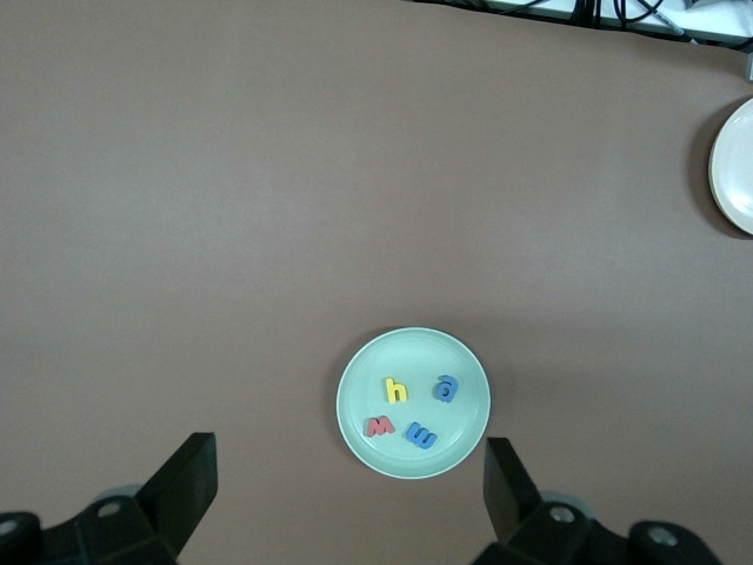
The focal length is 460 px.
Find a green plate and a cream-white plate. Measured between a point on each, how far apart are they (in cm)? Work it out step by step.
Green plate: at (417, 358), depth ~ 60.6 cm
Cream-white plate: at (731, 165), depth ~ 62.4 cm
Difference across the image ~ 50.9 cm
Depth difference = 62.4 - 60.6 = 1.8 cm
Total distance = sqrt(difference across the image**2 + depth difference**2) = sqrt(50.9**2 + 1.8**2) = 50.9 cm
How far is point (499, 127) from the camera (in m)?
0.605
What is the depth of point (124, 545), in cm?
9.8
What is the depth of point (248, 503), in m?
0.602
